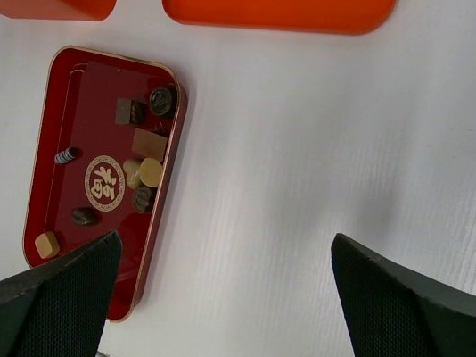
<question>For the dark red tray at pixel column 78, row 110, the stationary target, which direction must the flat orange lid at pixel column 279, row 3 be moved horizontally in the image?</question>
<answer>Left</answer>
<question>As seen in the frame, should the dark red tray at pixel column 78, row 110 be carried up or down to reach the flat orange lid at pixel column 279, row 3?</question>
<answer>Up</answer>
